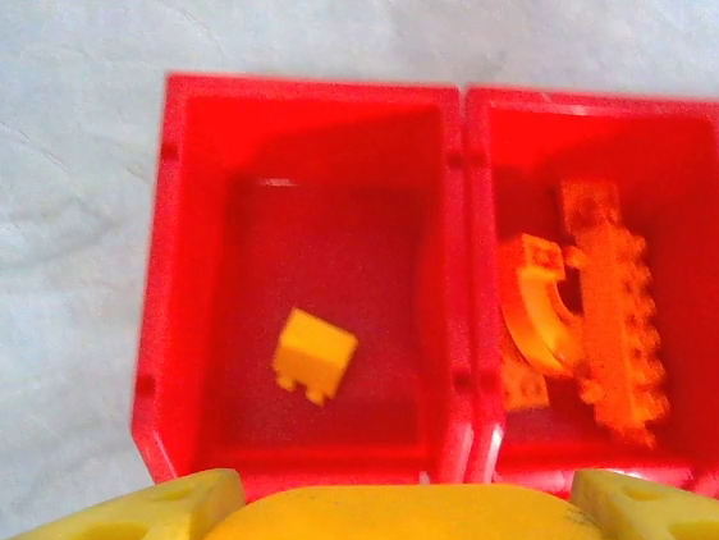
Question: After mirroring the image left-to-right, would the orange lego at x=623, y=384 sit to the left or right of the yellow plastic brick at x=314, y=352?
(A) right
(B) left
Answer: (B)

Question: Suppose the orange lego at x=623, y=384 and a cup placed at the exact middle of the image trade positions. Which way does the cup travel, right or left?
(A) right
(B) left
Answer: (A)

